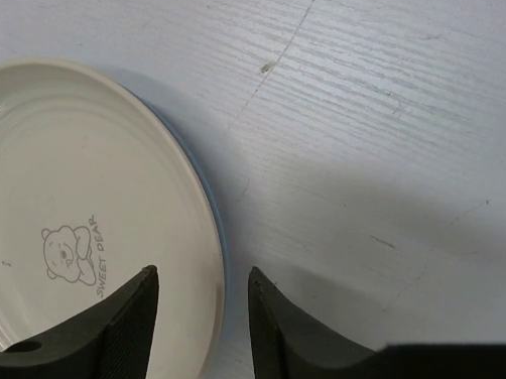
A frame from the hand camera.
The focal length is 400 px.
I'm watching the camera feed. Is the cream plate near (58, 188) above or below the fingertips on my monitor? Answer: above
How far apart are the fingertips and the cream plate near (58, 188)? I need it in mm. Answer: ~126 millimetres
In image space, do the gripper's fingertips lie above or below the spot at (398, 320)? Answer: above
